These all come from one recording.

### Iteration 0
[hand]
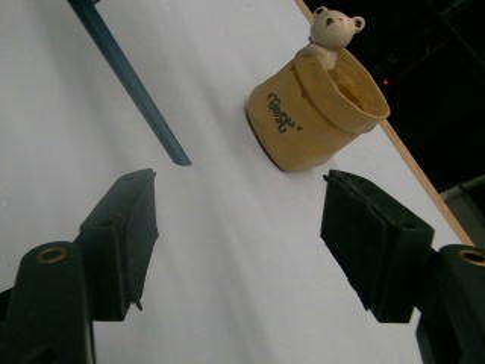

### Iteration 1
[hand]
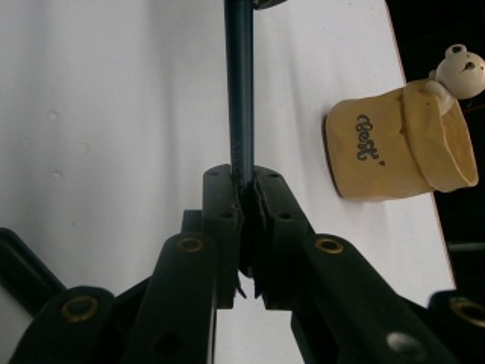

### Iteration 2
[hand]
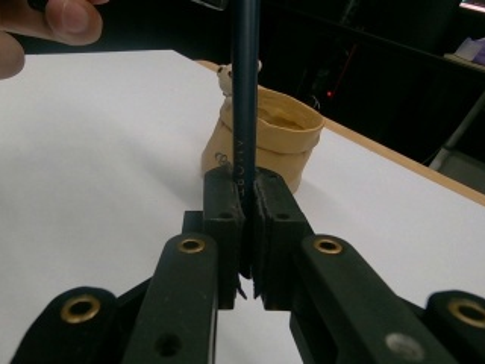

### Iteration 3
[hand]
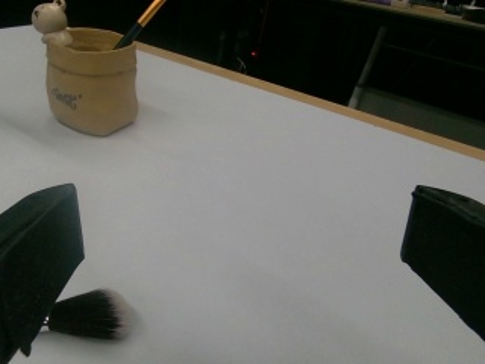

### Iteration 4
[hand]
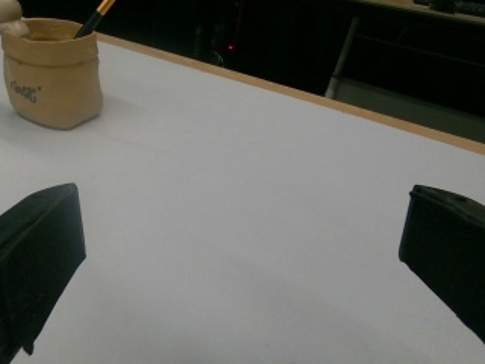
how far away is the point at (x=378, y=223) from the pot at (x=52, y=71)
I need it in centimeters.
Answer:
about 28cm
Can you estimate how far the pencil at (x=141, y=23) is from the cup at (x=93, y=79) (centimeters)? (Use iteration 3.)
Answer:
about 7cm
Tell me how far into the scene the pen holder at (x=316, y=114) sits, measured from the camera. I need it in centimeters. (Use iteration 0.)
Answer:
about 23cm
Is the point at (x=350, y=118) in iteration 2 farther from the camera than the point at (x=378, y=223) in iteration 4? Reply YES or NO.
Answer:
YES
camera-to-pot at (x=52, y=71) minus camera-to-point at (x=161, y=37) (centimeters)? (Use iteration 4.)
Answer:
about -121cm
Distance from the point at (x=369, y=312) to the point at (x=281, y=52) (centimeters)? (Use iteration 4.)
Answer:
about 165cm
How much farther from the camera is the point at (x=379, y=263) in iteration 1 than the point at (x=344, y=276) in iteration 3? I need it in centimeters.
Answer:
7cm
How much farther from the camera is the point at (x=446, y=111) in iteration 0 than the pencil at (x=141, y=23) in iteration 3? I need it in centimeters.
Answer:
125cm
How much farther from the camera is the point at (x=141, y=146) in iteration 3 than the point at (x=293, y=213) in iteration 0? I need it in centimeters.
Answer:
4cm
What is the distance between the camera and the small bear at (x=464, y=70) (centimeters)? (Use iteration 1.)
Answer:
about 20cm
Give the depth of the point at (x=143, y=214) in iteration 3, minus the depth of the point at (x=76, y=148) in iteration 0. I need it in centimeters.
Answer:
5cm
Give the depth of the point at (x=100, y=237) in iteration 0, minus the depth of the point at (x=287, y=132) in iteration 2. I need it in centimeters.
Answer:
-16cm
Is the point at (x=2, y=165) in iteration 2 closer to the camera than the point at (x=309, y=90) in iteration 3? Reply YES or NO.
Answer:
YES
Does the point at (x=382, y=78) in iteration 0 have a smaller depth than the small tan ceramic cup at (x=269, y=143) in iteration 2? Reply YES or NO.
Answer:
NO
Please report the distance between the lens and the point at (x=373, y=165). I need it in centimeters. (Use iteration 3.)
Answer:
about 33cm
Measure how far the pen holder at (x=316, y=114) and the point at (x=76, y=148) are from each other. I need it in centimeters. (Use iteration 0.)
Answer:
about 15cm
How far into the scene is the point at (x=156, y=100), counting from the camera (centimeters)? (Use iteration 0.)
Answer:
about 23cm
